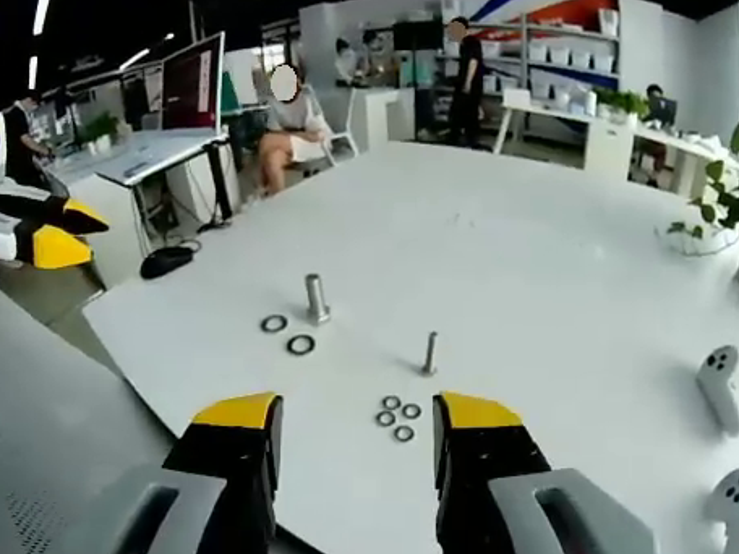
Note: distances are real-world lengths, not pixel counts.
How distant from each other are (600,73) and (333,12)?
436.5 cm

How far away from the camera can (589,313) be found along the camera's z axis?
1.317 feet

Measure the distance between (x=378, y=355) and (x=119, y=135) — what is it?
3.277m

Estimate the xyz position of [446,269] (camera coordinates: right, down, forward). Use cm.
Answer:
(11.6, -1.0, 50.7)

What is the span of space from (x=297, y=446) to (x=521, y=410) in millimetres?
214

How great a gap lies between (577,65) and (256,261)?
17.527ft

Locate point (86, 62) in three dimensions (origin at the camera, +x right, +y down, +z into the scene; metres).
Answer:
(-4.118, -3.082, 2.973)

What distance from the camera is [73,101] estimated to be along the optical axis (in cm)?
287.1

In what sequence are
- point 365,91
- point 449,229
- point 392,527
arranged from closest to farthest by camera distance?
point 392,527
point 449,229
point 365,91

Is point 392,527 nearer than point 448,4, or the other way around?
point 392,527

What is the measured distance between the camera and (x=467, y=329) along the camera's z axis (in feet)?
1.314

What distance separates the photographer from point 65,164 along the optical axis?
6.305 feet

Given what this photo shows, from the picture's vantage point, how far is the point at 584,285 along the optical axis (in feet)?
1.486

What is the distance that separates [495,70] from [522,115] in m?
0.944

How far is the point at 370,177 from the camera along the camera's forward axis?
87.2 centimetres

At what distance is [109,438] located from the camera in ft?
0.816

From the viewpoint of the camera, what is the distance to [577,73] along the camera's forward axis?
364.6 centimetres

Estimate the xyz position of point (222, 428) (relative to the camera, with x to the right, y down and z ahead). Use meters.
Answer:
(-0.040, 0.043, 0.083)

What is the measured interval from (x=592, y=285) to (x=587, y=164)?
2532 mm

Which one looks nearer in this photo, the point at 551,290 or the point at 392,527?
the point at 392,527

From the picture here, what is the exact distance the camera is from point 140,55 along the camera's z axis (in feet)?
11.652

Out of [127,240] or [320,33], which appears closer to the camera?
[127,240]

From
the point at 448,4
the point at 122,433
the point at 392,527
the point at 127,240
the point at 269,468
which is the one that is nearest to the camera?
the point at 269,468
